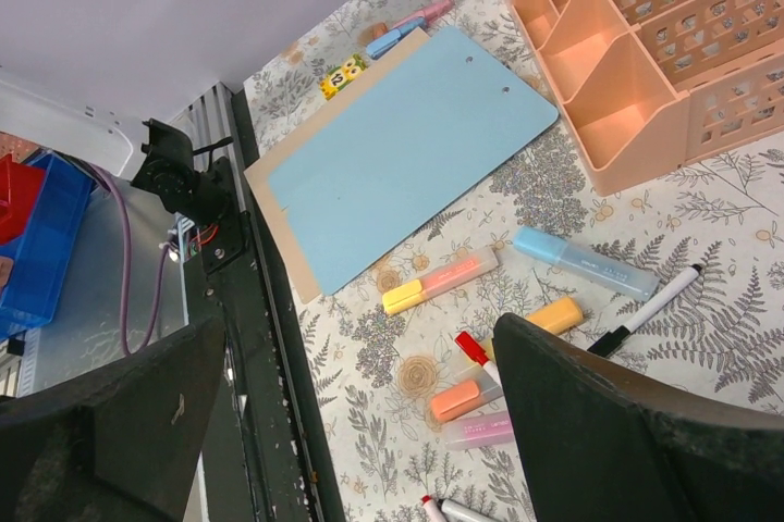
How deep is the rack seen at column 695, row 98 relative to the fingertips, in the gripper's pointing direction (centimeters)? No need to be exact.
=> 22 cm
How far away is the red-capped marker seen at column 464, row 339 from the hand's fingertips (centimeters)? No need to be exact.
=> 27 cm
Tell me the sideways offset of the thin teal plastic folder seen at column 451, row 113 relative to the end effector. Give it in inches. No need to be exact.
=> right: 4 in
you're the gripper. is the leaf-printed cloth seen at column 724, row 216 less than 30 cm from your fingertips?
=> no
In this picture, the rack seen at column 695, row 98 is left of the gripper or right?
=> right
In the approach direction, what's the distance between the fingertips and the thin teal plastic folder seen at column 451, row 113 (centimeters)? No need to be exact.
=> 39 cm
